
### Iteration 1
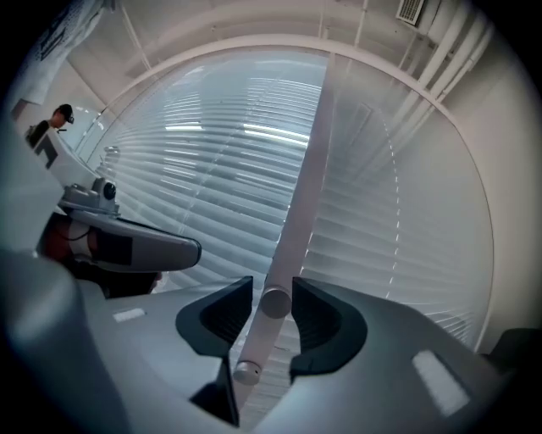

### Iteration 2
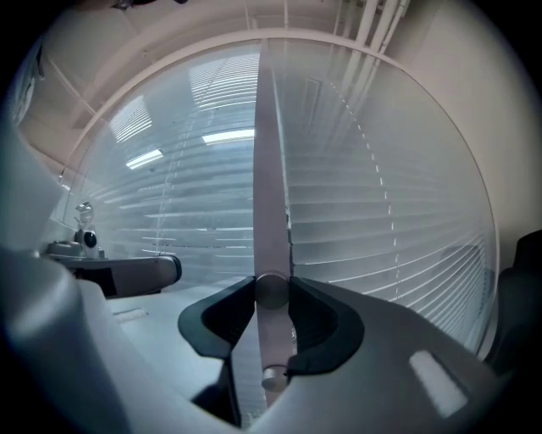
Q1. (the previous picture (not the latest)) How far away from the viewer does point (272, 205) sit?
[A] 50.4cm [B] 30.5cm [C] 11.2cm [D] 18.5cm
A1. D


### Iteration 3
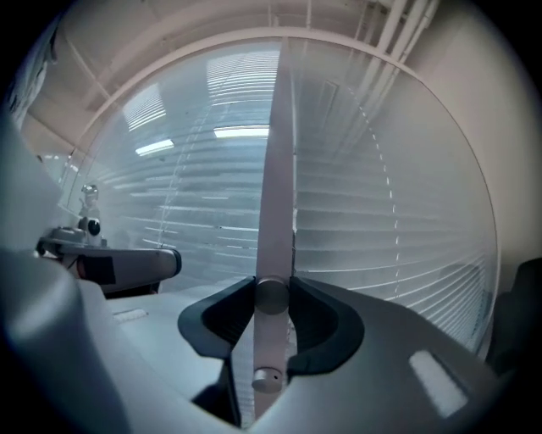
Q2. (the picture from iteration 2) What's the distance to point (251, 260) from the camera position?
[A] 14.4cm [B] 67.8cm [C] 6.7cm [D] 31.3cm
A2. A

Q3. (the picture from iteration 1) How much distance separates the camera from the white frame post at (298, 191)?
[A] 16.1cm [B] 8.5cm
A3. A

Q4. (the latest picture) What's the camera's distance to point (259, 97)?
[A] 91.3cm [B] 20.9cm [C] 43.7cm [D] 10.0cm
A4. B

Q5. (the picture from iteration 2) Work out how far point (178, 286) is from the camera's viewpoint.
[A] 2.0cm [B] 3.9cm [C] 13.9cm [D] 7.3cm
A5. C

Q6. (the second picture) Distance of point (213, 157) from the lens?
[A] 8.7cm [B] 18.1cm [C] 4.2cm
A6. B

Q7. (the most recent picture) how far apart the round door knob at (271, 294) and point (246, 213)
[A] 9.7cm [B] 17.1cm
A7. A

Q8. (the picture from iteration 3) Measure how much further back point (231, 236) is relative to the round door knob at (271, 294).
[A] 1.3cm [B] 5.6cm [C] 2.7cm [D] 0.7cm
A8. B

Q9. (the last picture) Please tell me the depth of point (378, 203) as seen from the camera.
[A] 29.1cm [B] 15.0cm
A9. B

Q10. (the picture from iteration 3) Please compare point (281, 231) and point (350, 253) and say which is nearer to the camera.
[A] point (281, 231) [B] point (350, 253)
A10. A

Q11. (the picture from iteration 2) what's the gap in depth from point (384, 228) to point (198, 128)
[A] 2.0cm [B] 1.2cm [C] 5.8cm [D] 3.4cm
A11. C

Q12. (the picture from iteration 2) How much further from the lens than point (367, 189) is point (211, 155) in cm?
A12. 2.5cm

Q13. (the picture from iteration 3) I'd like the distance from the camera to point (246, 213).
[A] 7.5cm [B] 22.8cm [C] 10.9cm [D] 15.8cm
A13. D

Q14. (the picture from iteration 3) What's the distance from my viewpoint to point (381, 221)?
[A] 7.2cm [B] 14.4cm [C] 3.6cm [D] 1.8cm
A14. B

